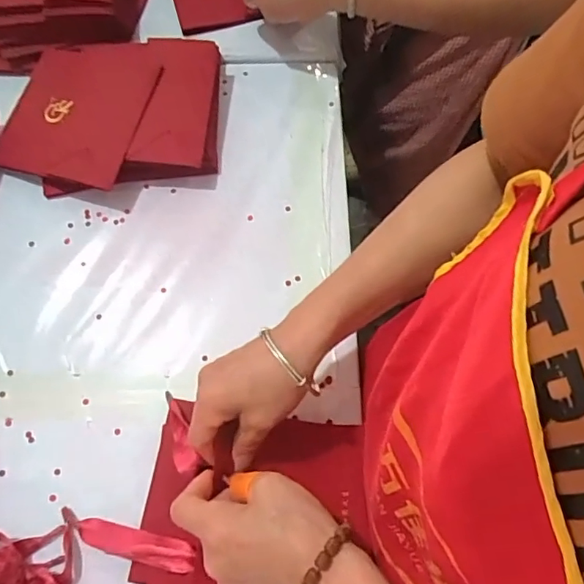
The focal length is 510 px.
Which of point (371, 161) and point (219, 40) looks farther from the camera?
point (371, 161)

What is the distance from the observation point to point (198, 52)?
506 mm

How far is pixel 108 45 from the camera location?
523 mm

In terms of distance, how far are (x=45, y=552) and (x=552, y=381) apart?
39.9cm

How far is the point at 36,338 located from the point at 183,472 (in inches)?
7.53

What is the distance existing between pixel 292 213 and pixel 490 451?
0.334 meters

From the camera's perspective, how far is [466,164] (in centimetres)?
34.6

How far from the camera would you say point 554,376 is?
0.165 metres

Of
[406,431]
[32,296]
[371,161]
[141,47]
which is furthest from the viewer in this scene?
[371,161]

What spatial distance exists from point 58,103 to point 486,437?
49.0 centimetres

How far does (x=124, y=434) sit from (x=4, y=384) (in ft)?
0.379

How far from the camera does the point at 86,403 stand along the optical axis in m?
0.433

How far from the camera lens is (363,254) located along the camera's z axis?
0.340 meters

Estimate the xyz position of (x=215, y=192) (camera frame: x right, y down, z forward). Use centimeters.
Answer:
(-7.5, -9.8, 49.7)

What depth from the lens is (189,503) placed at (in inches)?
12.31

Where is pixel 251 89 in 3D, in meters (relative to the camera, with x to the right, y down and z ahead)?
(-0.043, -0.216, 0.540)

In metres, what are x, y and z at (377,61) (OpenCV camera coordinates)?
(0.110, -0.295, 0.650)

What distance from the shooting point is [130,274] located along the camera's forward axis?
18.44 inches

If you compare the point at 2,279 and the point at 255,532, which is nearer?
the point at 255,532

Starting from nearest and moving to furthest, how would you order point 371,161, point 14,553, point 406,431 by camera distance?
point 406,431 < point 14,553 < point 371,161

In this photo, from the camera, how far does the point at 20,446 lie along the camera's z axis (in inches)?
16.61

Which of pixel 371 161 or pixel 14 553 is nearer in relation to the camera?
pixel 14 553

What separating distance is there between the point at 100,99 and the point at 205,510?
1.309 feet
